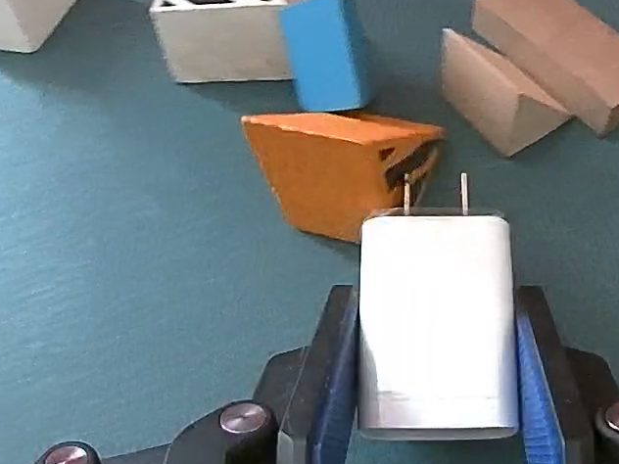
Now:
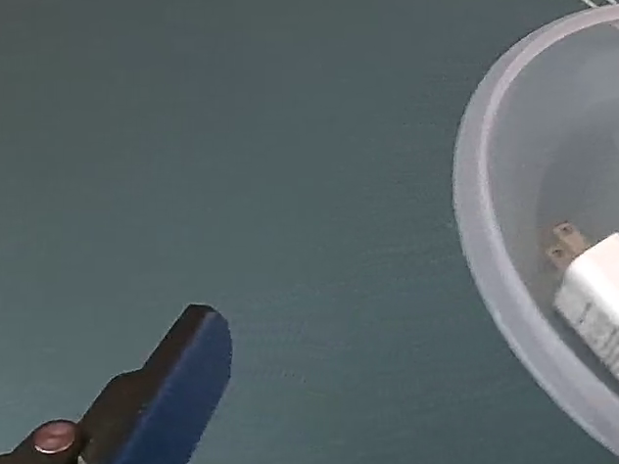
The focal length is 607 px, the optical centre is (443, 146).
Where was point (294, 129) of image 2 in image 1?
out of view
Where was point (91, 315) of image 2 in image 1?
out of view
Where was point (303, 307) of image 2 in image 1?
out of view
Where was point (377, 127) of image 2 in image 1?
out of view
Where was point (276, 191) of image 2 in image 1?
out of view
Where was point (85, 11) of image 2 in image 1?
out of view
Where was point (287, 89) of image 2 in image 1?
out of view
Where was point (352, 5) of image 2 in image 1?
out of view
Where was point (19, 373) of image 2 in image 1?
out of view
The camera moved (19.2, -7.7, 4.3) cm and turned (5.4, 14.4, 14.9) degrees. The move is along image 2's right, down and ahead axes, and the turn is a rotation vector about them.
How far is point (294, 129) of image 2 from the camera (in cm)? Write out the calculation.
Match in image 1: out of view, so can't triangulate
Depth by eye ≈ 24.1 cm
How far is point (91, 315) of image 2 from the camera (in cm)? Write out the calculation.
Match in image 1: out of view, so can't triangulate
Depth by eye ≈ 17.3 cm
